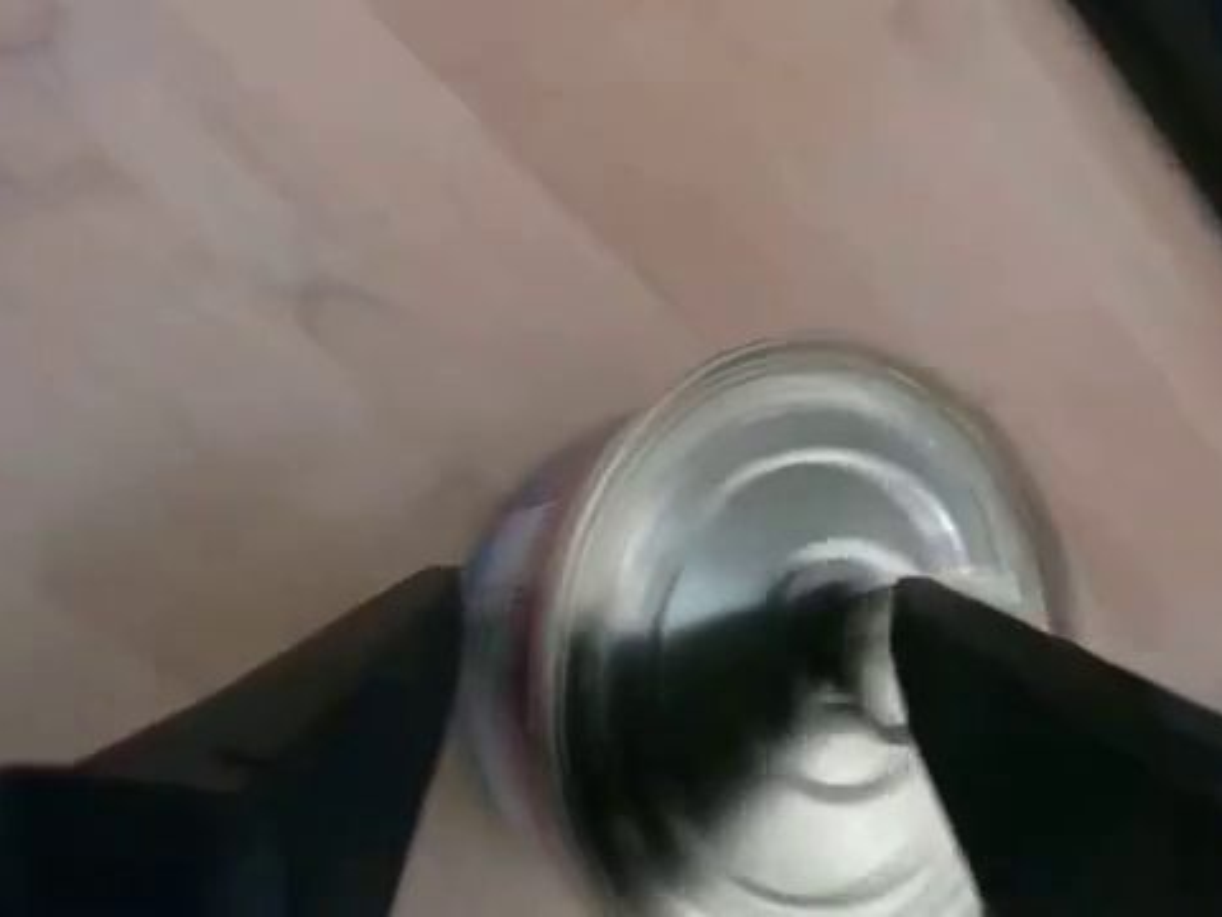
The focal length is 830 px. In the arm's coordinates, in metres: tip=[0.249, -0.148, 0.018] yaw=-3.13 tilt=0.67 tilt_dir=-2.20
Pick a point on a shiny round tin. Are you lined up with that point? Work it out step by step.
Shiny round tin: pixel (808, 584)
Going straight down, the gripper lands at: (688, 602)
Gap right in the picture ≈ 0.013 m
Gap up in the picture ≈ 0.002 m
Picture right, in the arm's axes = (cos(yaw), sin(yaw)) = (cos(-3.13), sin(-3.13)) = (-1.000, -0.012)
Picture up, in the arm's axes = (-sin(yaw), cos(yaw)) = (0.012, -1.000)
Move = gap right · picture right + gap up · picture up = 0.013 · (-1.000, -0.012) + 0.002 · (0.012, -1.000) = (-0.013, -0.002) m
New position = tip + move = (0.249, -0.148) + (-0.013, -0.002) = (0.236, -0.150) m
Distance to move = √((-0.013)² + (-0.002)²) = 0.013 m
Lined up (within 0.02 m)? 0.013 < 0.02, so yes
